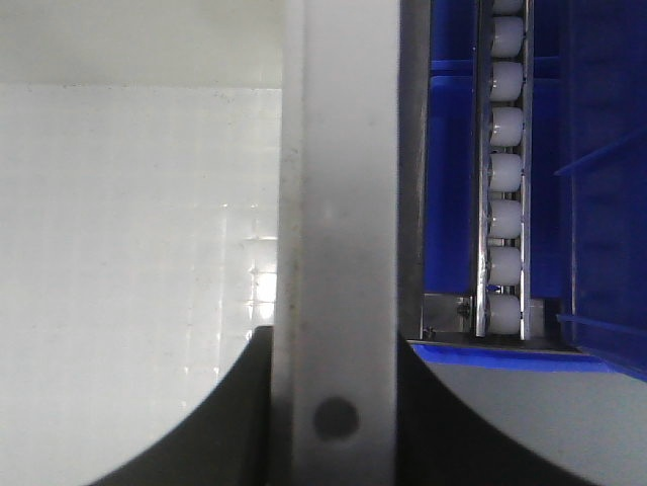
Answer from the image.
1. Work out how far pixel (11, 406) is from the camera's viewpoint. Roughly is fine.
12 in.
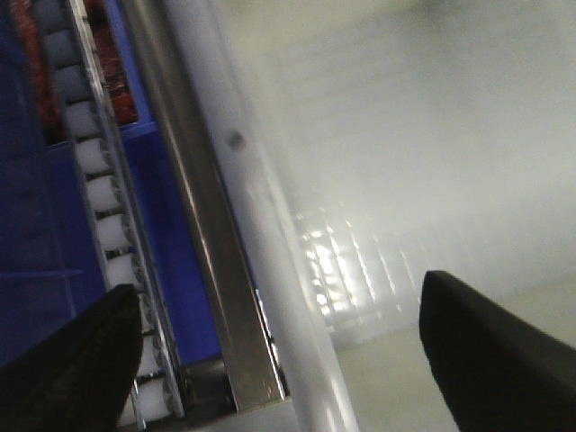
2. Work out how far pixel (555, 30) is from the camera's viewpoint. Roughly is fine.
15 in.
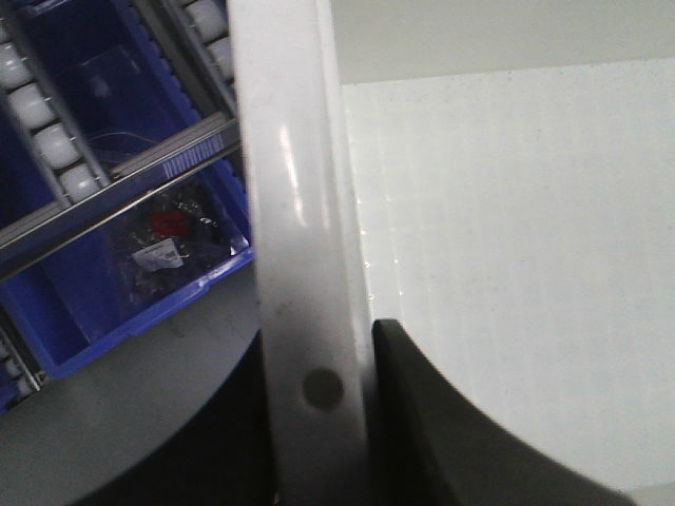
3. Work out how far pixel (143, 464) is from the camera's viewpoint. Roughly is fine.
3 in.
